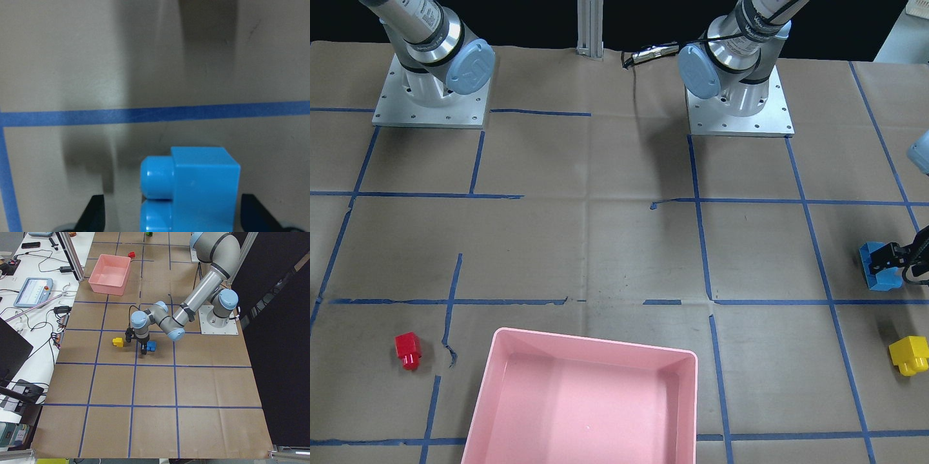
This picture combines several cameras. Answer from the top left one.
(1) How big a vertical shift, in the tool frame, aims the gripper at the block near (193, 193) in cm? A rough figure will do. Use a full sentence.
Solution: Measured in the wrist cam image, the block near (193, 193)'s vertical distance from the end effector's aim line is 2 centimetres up.
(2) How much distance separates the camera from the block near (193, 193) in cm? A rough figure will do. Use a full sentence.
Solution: The distance between the lens and the block near (193, 193) is 13 centimetres.
